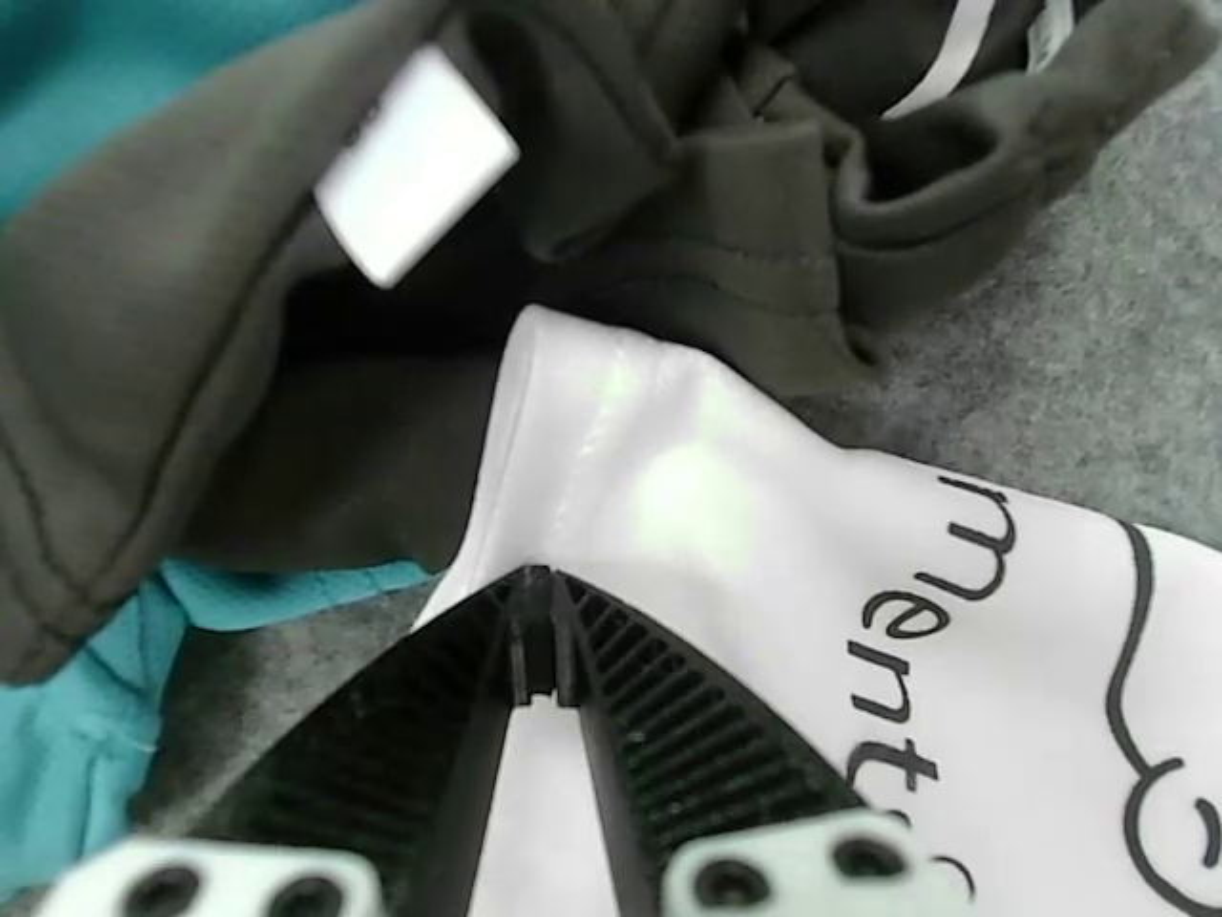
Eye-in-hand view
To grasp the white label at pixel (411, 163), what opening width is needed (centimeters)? The white label at pixel (411, 163) has a width of 1.1 centimeters.
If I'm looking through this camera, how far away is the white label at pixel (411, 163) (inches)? The white label at pixel (411, 163) is at a depth of 2.8 inches.
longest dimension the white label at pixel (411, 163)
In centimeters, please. From one end to the other, the white label at pixel (411, 163) is roughly 1.6 centimeters.
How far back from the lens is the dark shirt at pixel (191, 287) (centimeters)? The dark shirt at pixel (191, 287) has a depth from the camera of 7.0 centimeters.
